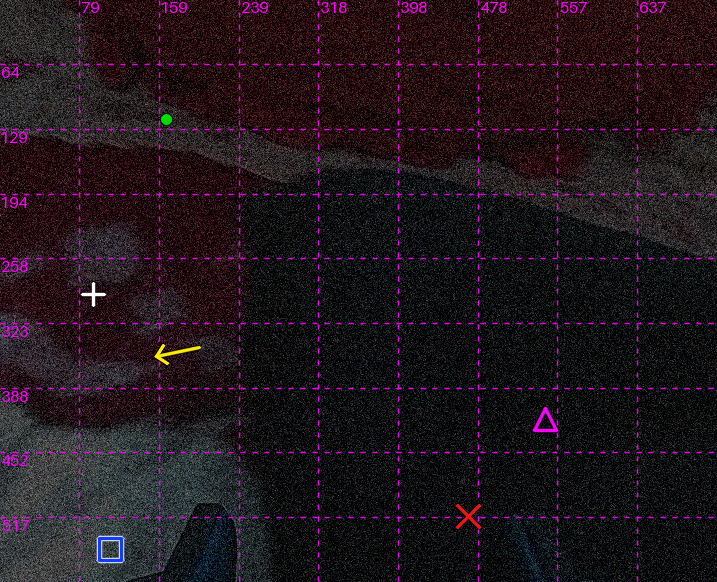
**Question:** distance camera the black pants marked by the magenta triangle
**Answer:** The distance between the camera and the black pants marked by the magenta triangle comes out to 135 mm.

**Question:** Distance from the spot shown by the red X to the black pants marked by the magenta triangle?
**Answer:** A straight line from the black pants marked by the magenta triangle to the spot shown by the red X would be 31 mm long.

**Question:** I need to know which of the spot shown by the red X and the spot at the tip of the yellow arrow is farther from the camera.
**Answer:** When the spot shown by the red X and the spot at the tip of the yellow arrow are compared by camera distance, the farther is the spot at the tip of the yellow arrow.

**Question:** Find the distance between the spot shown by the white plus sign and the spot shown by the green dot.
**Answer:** Straight-line distance, the spot shown by the white plus sign to the spot shown by the green dot: 173 mm.

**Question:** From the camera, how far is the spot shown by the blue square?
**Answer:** As far as I can tell, the spot shown by the blue square is 154 mm from the camera.

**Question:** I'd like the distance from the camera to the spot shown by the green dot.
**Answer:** As far as I can tell, the spot shown by the green dot is 344 mm from the camera.

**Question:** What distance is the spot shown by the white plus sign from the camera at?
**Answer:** The spot shown by the white plus sign lies at roughly 200 mm from the camera.

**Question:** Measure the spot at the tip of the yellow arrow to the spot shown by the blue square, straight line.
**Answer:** Between the spot at the tip of the yellow arrow and the spot shown by the blue square, the distance is 61 mm.

